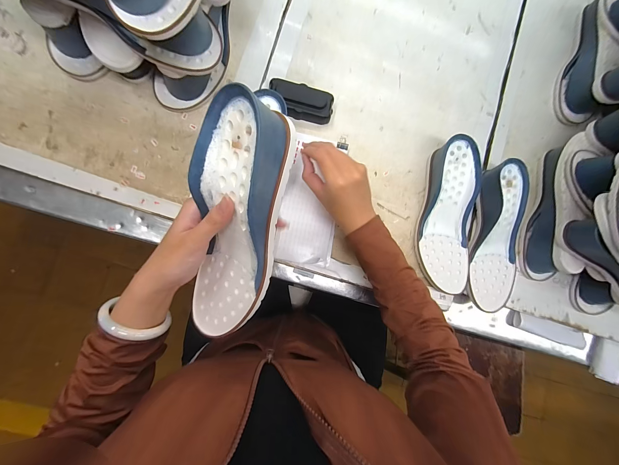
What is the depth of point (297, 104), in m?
0.423
